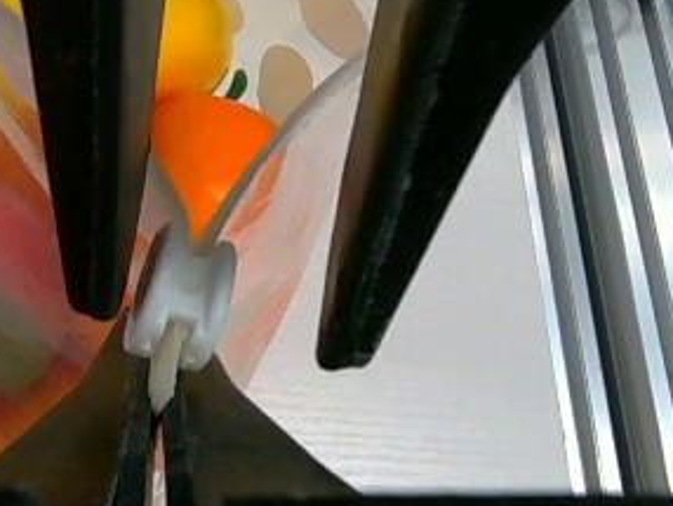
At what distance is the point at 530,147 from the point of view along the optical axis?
1.511ft

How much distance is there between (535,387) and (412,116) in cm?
34.0

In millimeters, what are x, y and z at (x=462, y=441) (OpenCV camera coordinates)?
(49, 76, 386)

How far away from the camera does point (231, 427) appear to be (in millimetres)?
95

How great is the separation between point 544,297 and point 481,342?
0.041 metres

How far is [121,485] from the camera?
0.255ft

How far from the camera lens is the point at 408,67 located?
0.267ft

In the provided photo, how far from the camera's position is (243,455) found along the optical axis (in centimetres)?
8.8

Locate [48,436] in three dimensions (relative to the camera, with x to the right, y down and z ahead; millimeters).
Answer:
(-29, 18, 89)

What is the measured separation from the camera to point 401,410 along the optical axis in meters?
0.382

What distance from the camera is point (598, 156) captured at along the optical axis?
1.542ft

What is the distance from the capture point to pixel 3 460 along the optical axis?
83 millimetres

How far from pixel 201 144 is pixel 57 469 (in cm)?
17.6

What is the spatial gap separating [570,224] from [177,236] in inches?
14.14

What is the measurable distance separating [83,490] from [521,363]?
1.147 ft

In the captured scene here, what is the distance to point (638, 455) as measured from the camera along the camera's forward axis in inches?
16.42

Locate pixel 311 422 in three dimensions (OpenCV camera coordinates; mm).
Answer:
(-11, 66, 366)

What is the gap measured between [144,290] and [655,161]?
0.410m
